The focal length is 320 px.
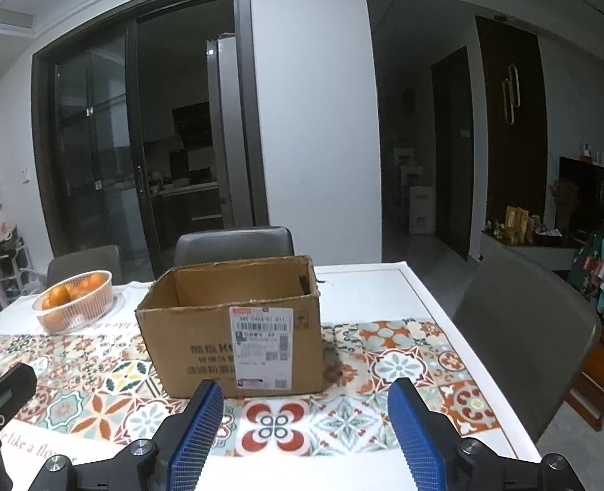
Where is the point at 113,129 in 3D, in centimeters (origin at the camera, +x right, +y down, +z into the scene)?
(-113.3, -76.1, 159.9)

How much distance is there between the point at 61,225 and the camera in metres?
1.752

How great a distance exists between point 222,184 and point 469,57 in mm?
2368

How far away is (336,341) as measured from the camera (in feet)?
1.691

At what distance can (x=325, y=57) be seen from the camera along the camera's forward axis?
1.391m

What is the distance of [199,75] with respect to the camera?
3.264m

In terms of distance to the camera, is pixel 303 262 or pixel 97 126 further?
pixel 97 126

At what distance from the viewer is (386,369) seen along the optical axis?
16.98 inches

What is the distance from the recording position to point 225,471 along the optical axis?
277 millimetres

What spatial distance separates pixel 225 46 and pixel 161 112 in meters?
2.300

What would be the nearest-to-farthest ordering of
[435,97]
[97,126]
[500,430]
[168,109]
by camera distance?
[500,430] < [97,126] < [435,97] < [168,109]

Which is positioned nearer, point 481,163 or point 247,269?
point 247,269

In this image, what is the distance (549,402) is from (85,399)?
0.708m

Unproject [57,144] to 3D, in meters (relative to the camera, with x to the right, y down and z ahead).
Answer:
(-1.631, -0.773, 1.602)

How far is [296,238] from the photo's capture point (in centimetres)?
167.0

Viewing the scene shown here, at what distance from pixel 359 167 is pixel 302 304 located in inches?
52.12

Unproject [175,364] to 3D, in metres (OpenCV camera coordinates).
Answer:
(-0.168, 0.151, 0.371)

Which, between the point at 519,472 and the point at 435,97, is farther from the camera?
the point at 435,97

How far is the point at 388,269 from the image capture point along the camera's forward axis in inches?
31.41

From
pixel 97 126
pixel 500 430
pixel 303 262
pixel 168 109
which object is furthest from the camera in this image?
pixel 168 109

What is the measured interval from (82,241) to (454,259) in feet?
10.494

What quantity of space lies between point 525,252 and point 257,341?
93.95 inches

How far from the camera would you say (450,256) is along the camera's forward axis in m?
2.930
